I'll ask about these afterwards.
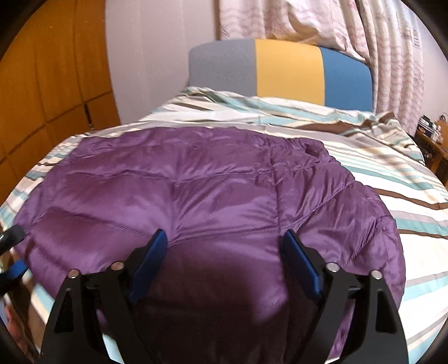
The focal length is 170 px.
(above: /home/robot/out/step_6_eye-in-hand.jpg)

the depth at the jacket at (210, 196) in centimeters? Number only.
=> 12.9
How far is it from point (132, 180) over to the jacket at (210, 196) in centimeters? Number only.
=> 7.1
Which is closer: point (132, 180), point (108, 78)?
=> point (132, 180)
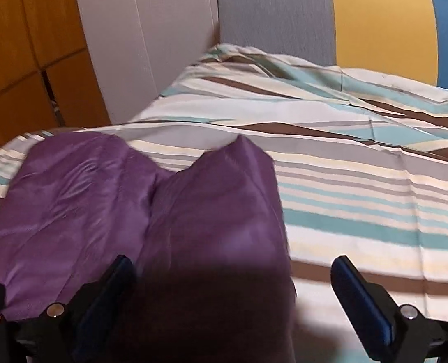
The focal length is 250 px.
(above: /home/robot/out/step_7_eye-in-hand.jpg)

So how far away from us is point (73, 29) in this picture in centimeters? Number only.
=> 102.2
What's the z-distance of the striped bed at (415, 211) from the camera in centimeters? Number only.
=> 17.9
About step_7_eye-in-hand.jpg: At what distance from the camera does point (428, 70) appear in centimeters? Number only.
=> 52.0
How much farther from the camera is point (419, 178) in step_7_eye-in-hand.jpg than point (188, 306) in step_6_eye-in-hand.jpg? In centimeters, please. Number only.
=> 12.3
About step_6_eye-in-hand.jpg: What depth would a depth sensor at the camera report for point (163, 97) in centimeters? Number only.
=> 118.5
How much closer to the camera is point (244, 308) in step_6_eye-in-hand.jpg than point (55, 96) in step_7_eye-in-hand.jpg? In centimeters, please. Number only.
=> 96.4
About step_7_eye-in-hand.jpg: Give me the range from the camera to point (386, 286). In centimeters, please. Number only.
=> 14.2
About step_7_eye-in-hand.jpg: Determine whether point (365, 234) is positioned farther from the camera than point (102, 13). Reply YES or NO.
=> NO.
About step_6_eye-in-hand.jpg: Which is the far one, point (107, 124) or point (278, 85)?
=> point (107, 124)
